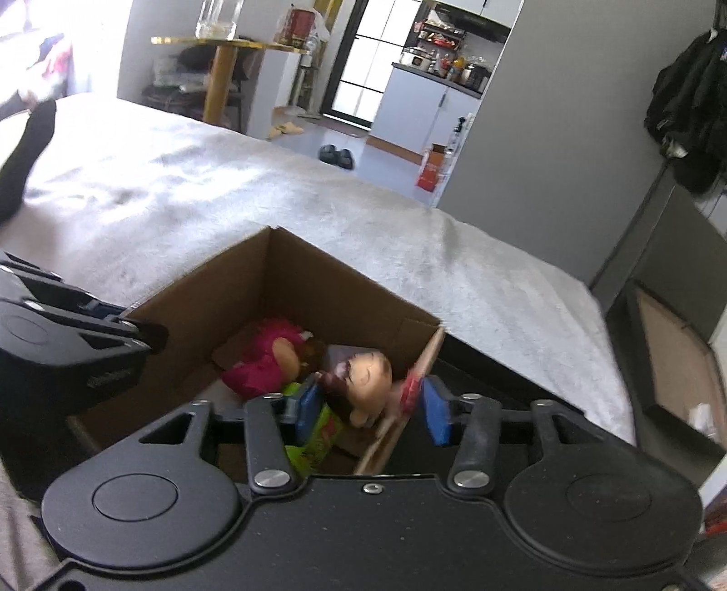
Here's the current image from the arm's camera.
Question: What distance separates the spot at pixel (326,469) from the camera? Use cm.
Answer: 20.0

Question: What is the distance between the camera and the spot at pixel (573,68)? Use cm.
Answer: 95.8

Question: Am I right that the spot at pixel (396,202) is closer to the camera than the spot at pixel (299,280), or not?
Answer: nope

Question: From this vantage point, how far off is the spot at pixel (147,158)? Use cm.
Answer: 47.8

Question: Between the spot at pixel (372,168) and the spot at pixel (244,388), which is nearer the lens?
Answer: spot at pixel (244,388)

